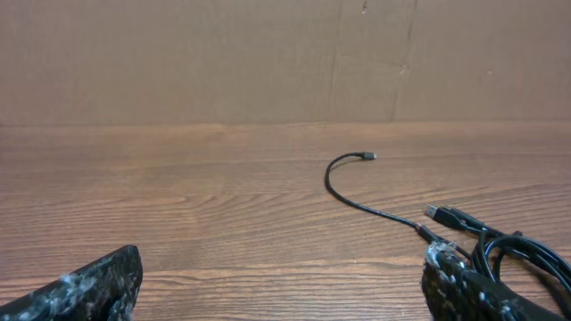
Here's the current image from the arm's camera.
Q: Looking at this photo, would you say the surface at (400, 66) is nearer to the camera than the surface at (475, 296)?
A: no
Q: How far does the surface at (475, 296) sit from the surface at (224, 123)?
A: about 58.5 cm
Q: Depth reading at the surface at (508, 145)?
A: about 54.8 cm
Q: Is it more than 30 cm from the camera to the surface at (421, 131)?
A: yes
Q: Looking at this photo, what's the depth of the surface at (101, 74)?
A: about 54.9 cm
